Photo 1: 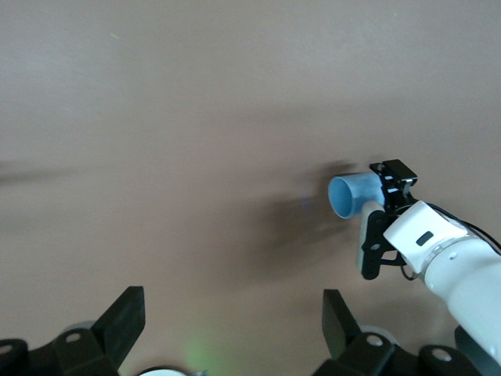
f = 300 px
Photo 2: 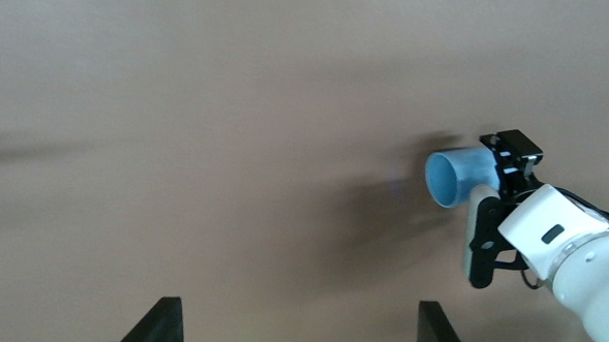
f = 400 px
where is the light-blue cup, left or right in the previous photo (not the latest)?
right
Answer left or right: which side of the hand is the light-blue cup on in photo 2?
right
